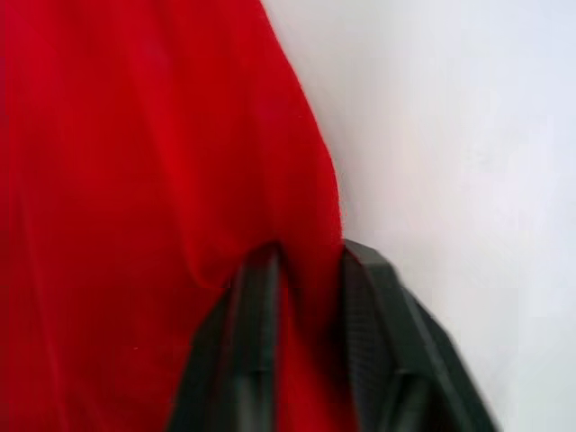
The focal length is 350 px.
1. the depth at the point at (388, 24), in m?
That's 0.092 meters.
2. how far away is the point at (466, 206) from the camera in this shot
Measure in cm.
Roughly 9.4 centimeters from the viewpoint.
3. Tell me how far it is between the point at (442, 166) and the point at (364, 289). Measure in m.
It comes to 0.044 meters.
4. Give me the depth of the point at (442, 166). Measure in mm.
Depth: 93 millimeters.
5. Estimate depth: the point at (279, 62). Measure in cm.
Roughly 8.8 centimeters.
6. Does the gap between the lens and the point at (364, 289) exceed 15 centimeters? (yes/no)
no
